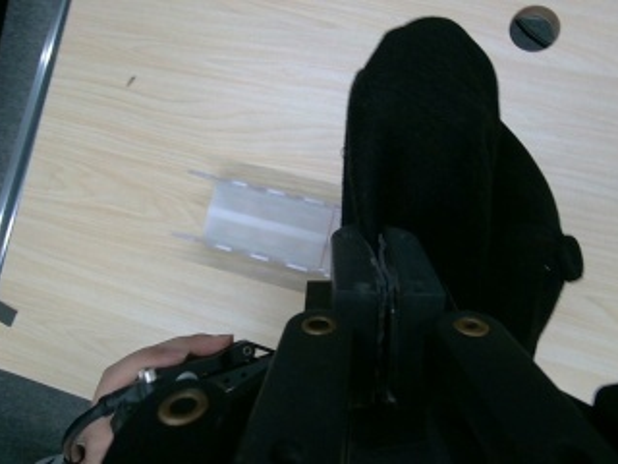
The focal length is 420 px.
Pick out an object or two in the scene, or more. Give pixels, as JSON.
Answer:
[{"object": "clear plastic holder", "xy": [257, 229]}]

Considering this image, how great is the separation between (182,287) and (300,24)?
32.4 centimetres

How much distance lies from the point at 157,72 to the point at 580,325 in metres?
0.536

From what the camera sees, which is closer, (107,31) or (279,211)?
(279,211)

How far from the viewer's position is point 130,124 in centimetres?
50.9

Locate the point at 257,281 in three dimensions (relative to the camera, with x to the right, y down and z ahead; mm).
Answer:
(-55, 54, 466)

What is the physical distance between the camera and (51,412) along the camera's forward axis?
3.979 ft

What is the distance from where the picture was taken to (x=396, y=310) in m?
0.079

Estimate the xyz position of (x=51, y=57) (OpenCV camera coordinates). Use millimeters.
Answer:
(-726, -495, 1222)

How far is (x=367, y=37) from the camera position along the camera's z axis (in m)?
0.452

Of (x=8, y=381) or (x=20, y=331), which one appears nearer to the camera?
(x=20, y=331)

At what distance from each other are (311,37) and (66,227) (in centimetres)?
36.6

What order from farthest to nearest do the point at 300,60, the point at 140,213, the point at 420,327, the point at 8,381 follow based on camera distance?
the point at 8,381 > the point at 140,213 > the point at 300,60 > the point at 420,327

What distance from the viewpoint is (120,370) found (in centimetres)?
23.4

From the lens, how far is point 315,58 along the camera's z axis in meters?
0.464

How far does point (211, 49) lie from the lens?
492 millimetres

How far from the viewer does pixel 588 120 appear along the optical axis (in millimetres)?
400

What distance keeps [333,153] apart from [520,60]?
0.214 meters
